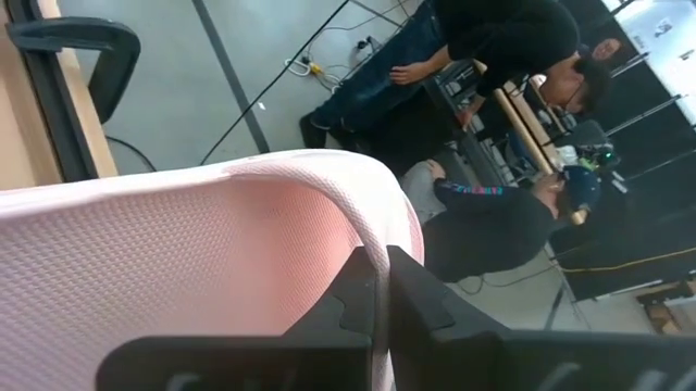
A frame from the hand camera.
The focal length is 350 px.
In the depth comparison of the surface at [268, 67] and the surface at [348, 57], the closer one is the surface at [268, 67].
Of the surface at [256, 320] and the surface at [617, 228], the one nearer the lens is the surface at [256, 320].
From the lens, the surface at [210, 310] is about 0.1 m away.
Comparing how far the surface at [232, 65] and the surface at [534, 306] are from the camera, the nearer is the surface at [232, 65].
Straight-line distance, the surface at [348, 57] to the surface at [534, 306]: 2.7 m.
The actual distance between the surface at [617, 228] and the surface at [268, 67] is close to 3.6 m.
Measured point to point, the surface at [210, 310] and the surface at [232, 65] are 1.9 m apart.
